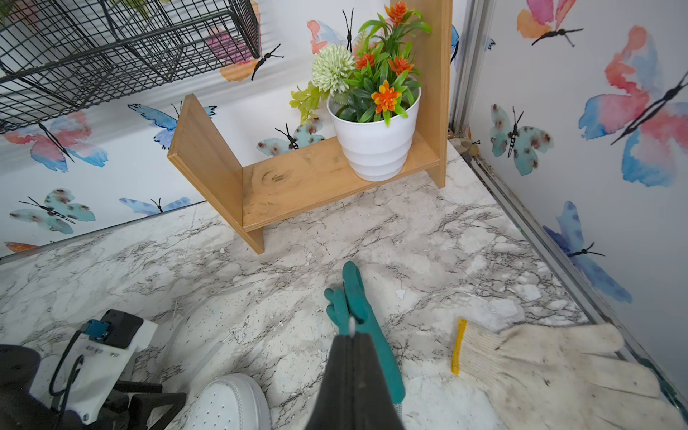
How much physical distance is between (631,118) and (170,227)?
2.492ft

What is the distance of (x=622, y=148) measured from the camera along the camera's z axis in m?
0.283

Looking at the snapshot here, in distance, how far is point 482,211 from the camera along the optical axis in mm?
419

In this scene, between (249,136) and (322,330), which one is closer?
(322,330)

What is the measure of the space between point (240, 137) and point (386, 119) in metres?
0.336

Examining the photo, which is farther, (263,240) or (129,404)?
(263,240)

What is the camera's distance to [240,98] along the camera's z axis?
0.444 metres

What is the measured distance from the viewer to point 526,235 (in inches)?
15.72

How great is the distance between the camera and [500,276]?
353 millimetres

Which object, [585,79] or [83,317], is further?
[83,317]

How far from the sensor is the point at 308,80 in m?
0.445

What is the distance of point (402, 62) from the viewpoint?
288 millimetres

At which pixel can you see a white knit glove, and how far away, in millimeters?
(551, 368), 276 millimeters

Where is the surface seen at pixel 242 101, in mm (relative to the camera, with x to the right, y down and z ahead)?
(-192, -195, 449)

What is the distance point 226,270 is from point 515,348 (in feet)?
1.488

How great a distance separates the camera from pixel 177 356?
36.6cm

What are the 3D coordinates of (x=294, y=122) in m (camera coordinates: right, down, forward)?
(-0.104, -0.174, 0.494)

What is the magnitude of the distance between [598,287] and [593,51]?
29.8 centimetres
